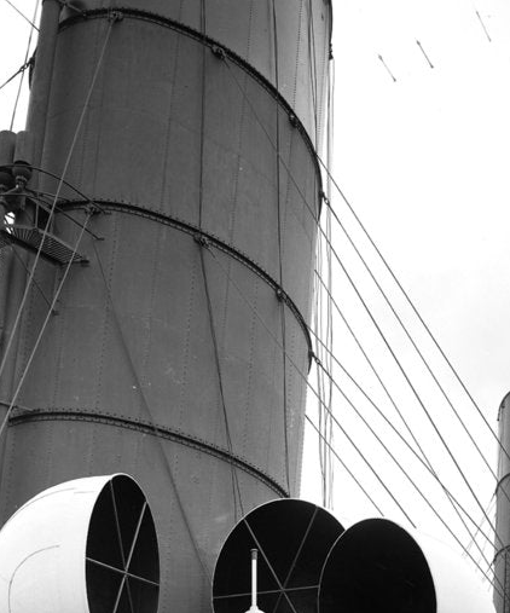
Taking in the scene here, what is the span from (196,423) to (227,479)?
34.7 inches

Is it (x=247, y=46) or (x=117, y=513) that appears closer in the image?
(x=117, y=513)

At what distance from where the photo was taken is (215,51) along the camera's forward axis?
15401mm

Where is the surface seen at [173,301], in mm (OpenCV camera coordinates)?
(-1027, -55, 13788)

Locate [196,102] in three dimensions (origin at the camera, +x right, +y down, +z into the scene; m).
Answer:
(-0.79, -2.74, 14.94)

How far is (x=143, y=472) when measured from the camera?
12883 millimetres

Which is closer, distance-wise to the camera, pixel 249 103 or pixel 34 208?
pixel 34 208

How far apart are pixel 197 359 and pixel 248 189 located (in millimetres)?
2772

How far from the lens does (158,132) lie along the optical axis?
14476mm

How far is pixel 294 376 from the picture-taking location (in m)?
15.8

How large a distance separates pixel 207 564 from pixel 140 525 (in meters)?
2.17

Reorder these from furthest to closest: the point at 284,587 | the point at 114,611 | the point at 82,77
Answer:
the point at 82,77
the point at 284,587
the point at 114,611

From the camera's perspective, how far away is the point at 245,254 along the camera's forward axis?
1491cm

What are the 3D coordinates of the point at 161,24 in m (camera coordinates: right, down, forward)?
(-1.26, -3.78, 15.08)

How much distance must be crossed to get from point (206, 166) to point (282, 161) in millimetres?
1860

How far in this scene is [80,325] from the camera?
13325 mm

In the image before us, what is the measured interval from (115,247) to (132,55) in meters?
2.83

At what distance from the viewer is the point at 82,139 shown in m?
14.3

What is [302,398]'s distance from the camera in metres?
16.1

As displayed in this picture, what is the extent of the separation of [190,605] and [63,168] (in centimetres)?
577

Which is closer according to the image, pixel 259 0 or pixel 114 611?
pixel 114 611

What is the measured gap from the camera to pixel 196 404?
44.8ft

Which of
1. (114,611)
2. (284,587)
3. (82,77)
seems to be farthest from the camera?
(82,77)
